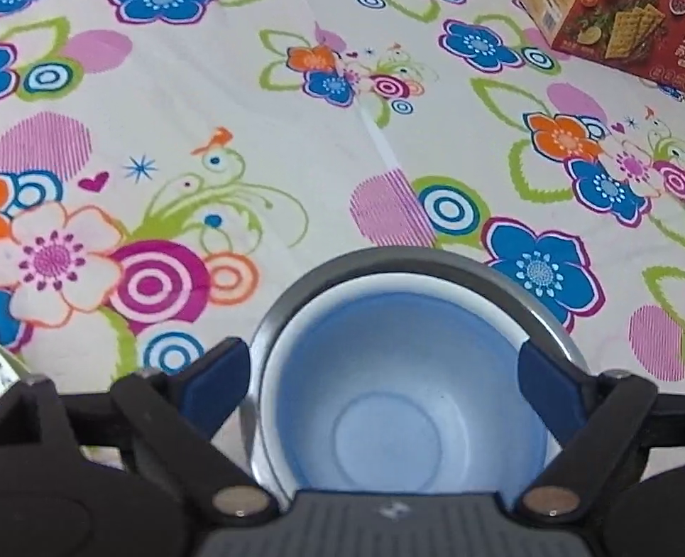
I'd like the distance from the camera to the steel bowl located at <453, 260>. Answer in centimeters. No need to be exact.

22 cm

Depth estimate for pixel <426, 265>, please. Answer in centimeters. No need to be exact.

22 cm

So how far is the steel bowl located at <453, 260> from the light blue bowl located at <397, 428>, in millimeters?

77 mm

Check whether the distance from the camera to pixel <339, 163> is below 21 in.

Yes

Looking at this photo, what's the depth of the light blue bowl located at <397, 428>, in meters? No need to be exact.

0.22 m

